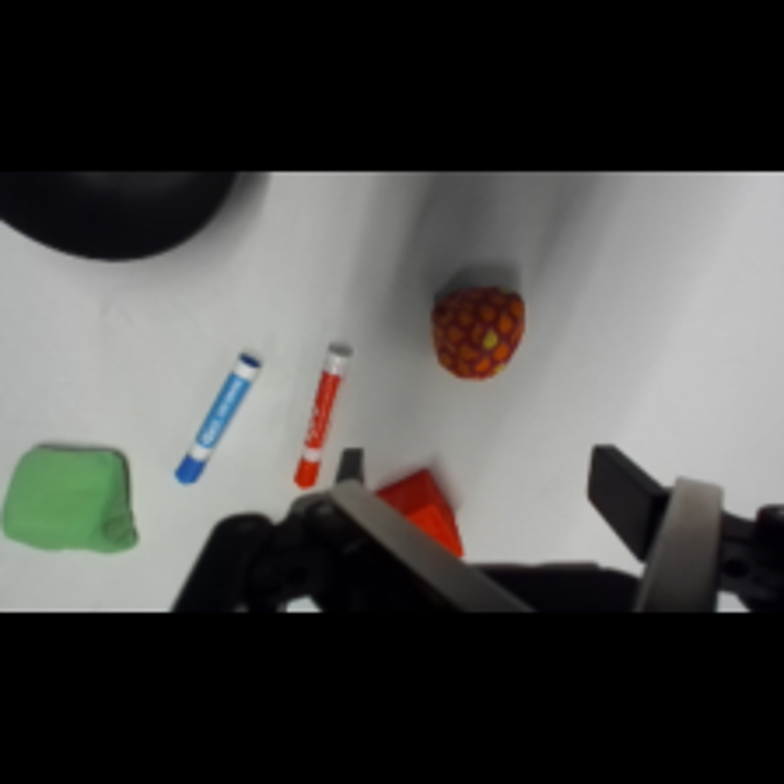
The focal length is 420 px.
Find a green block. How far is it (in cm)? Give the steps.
Location: (71, 498)
Opposite edges: (70, 446), (70, 547)
Size in the image = 547 - 446 = 101 px
Actual size: about 8.0 cm
Distance = focal length * actual size / size in the image = 420 * 8.0 / 101 = 33.3 cm
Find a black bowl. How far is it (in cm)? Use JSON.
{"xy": [113, 215], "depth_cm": 27.3}
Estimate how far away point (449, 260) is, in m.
0.304
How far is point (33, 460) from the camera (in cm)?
33.6
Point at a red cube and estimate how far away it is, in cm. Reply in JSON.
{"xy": [421, 509], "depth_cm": 32.9}
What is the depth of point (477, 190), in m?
0.289
